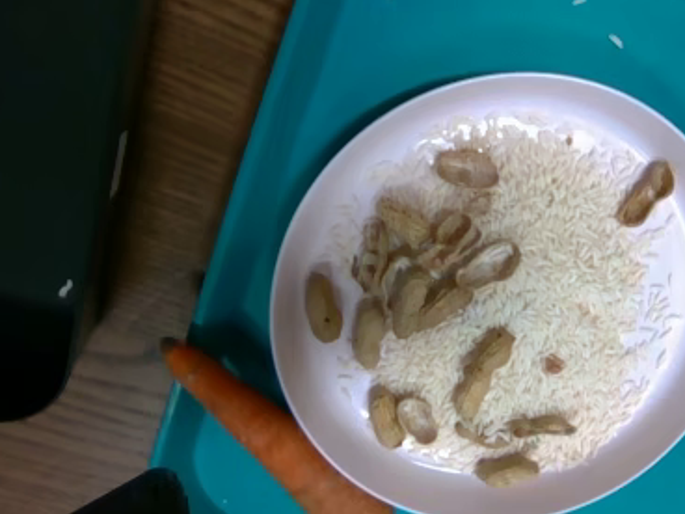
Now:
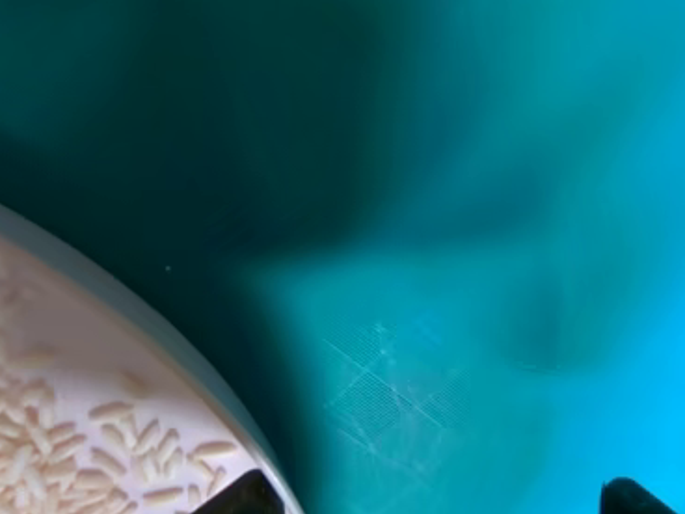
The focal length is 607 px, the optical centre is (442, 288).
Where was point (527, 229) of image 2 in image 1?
out of view
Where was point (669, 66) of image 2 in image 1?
out of view
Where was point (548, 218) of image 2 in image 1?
out of view
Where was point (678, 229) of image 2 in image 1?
out of view
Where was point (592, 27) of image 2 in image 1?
out of view
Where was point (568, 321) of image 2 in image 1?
out of view
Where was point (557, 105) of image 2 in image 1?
out of view
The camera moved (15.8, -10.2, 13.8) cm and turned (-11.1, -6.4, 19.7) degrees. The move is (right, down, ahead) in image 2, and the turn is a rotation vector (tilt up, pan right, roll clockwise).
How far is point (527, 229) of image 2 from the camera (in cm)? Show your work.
In image 1: out of view, so can't triangulate
Estimated depth ≈ 9.8 cm
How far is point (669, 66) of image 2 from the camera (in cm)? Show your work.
In image 1: out of view, so can't triangulate
Estimated depth ≈ 9.0 cm
